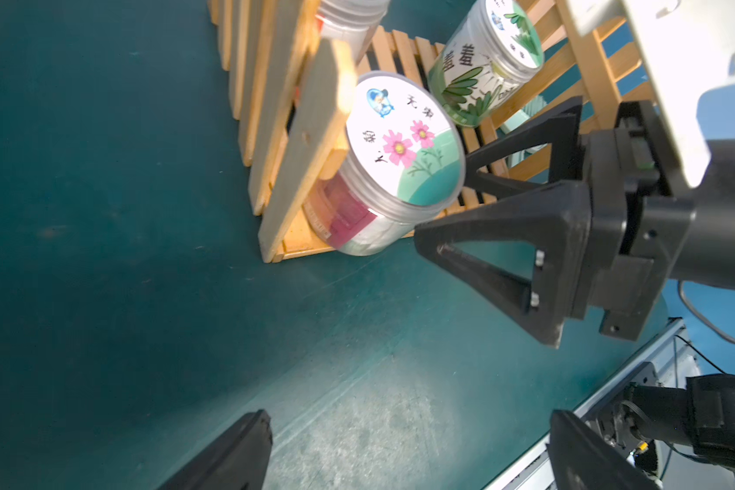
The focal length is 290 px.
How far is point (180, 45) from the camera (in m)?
0.21
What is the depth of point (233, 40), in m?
0.17
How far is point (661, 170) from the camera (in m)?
0.12
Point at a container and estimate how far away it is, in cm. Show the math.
Pixel: (488, 60)
Endpoints: (455, 31), (514, 91)
Span in the image = sqrt((514 - 455)^2 + (91 - 31)^2) = 84 px
Actual span: about 7.6 cm
Distance = focal length * actual span / span in the image = 290 * 7.6 / 84 = 26.2 cm
